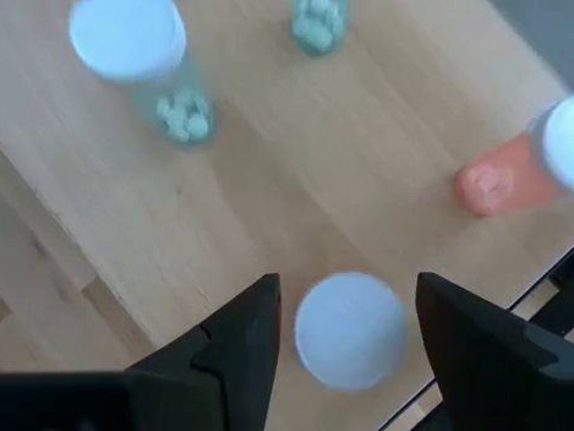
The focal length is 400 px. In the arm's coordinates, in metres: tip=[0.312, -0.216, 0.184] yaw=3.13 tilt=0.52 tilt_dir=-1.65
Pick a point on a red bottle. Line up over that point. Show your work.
Red bottle: at (506, 178)
Spot straight below the gripper: (356, 287)
Gap right in the image ≈ 0.054 m
Gap up in the image ≈ 0.037 m
Image right, in the arm's axes = (cos(yaw), sin(yaw)) = (cos(3.13), sin(3.13)) = (-1.000, 0.012)
Image up, in the arm's axes = (-sin(yaw), cos(yaw)) = (-0.012, -1.000)
Move = gap right × image right + gap up × image up = 0.054 × (-1.000, 0.012) + 0.037 × (-0.012, -1.000) = (-0.054, -0.036) m
Target = tip + move = (0.312, -0.216) + (-0.054, -0.036) = (0.258, -0.252) m
Distance to move = √((-0.054)² + (-0.036)²) = 0.065 m
Already lined up (within 0.02 m)? 0.065 ≥ 0.02, so no
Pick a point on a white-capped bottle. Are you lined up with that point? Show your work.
White-capped bottle: at (349, 331)
Spot straight below the gripper: (356, 287)
Gap right in the image ≈ -0.004 m
Gap up in the image ≈ -0.010 m
Image right, in the arm's axes = (cos(yaw), sin(yaw)) = (cos(3.13), sin(3.13)) = (-1.000, 0.012)
Image up, in the arm's axes = (-sin(yaw), cos(yaw)) = (-0.012, -1.000)
Move = gap right × image right + gap up × image up = -0.004 × (-1.000, 0.012) + (-0.010) × (-0.012, -1.000) = (0.004, 0.010) m
Target = tip + move = (0.312, -0.216) + (0.004, 0.010) = (0.316, -0.206) m
Distance to move = √(0.004² + 0.010²) = 0.011 m
Lined up (within 0.02 m)? 0.011 < 0.02, so yes
